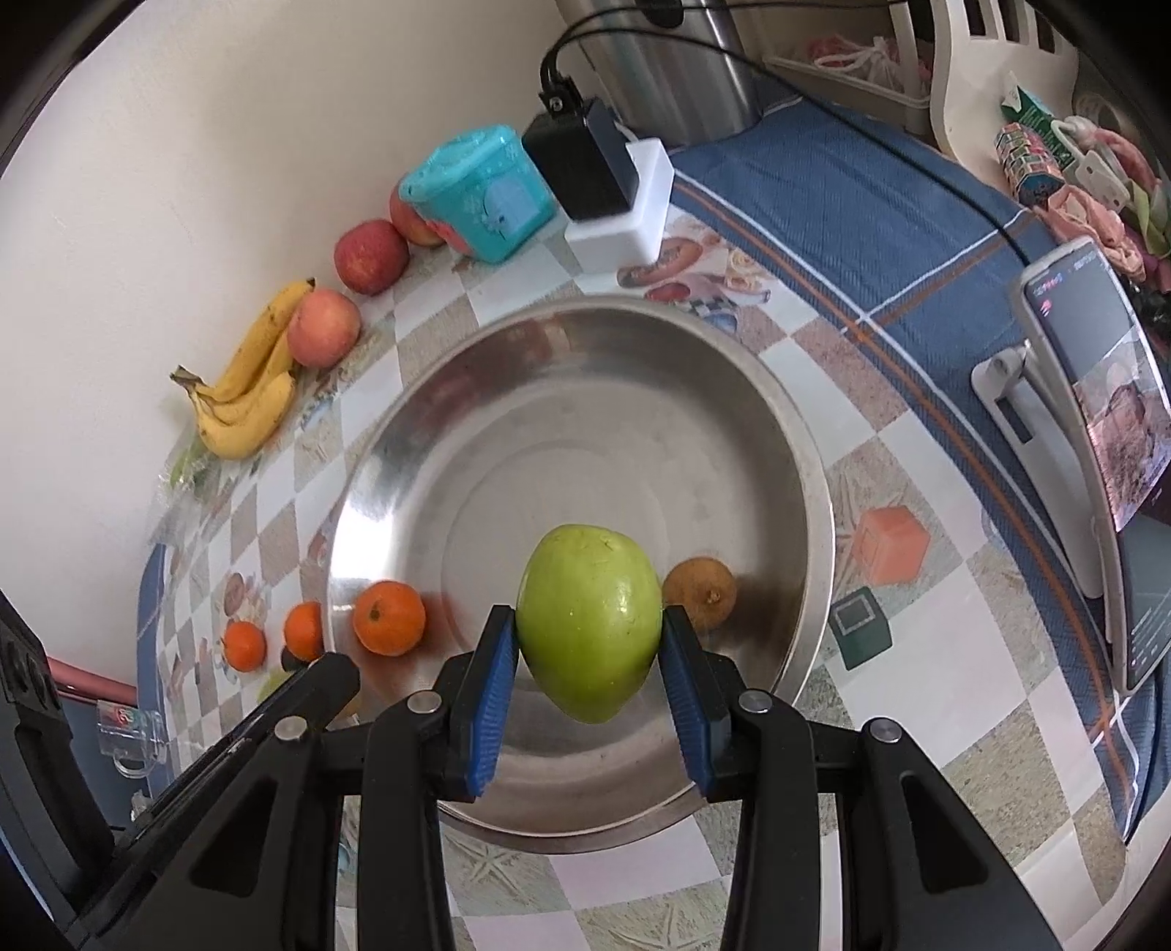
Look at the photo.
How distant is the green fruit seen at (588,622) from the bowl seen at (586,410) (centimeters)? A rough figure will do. They're about 13 centimeters apart.
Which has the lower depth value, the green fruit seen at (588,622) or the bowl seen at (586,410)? I'd say the green fruit.
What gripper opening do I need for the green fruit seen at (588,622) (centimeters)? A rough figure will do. Around 4 centimeters, I'd say.
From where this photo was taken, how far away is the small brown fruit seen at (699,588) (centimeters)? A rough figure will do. The small brown fruit seen at (699,588) sits about 14 centimeters away.
